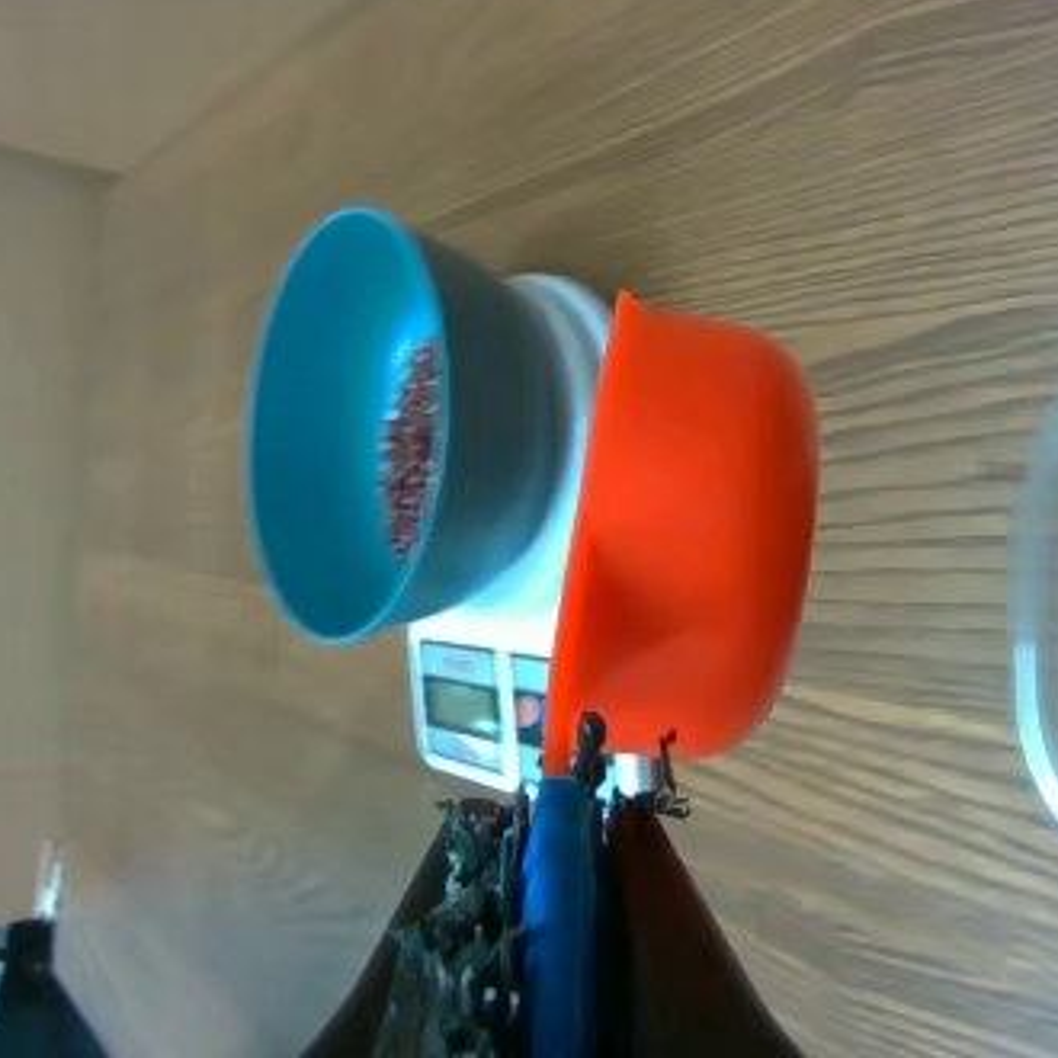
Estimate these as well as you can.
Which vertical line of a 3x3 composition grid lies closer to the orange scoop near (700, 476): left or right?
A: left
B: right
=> B
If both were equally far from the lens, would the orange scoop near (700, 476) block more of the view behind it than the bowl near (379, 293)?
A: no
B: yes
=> A
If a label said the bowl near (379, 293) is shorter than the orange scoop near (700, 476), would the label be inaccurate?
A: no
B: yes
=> B
